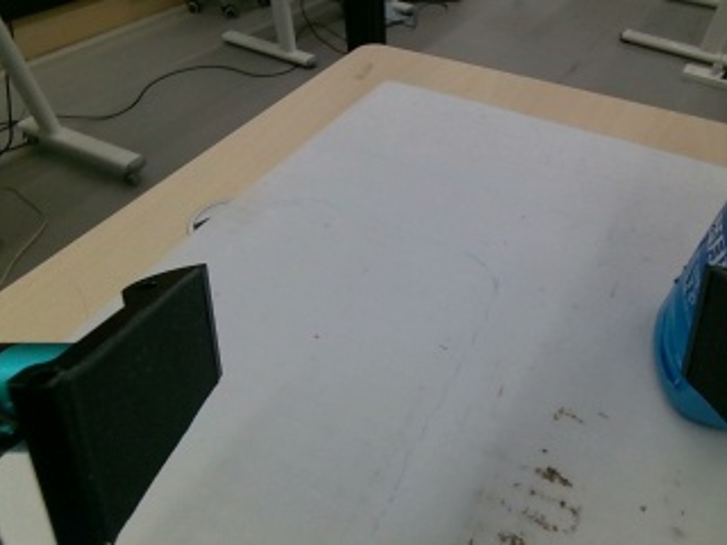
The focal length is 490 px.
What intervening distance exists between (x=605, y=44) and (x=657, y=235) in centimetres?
226.5

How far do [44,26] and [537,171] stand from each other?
8.236ft

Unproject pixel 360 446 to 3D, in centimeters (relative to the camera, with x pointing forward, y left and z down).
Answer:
(23.6, 0.1, 8.3)

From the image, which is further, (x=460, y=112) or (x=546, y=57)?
(x=546, y=57)

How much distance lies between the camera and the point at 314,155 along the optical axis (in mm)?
411

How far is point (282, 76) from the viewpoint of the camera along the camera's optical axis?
79.66 inches

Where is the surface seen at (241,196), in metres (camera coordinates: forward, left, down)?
(0.377, 0.090, -0.057)

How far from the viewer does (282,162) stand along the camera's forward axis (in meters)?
0.405

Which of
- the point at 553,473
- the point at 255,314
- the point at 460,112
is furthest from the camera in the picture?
the point at 460,112

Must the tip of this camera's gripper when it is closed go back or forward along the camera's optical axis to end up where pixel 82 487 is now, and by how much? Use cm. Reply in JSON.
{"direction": "back", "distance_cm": 5.1}

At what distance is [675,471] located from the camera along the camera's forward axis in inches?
8.51

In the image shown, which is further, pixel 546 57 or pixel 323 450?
pixel 546 57

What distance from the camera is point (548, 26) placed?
2.310 m

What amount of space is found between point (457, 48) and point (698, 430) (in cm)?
220.8

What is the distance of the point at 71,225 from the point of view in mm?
1448

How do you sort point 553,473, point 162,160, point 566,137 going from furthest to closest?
point 162,160 > point 566,137 > point 553,473

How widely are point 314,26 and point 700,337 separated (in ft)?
8.331

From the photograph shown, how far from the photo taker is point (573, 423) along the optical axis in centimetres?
23.6

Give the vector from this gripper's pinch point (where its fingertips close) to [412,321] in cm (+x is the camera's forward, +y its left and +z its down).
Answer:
(17.4, -0.9, 2.1)

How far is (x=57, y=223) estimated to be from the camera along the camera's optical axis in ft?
4.775

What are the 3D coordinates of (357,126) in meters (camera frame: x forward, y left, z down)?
(0.441, 0.004, -0.130)

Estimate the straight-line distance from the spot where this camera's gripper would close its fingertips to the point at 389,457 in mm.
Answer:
143

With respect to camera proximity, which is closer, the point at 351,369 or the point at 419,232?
the point at 351,369

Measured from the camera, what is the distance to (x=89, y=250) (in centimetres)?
37.0

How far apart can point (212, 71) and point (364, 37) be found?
987 mm

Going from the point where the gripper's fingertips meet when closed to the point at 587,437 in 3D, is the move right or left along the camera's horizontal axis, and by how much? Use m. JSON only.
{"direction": "right", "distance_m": 0.089}

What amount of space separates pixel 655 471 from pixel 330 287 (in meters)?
0.199
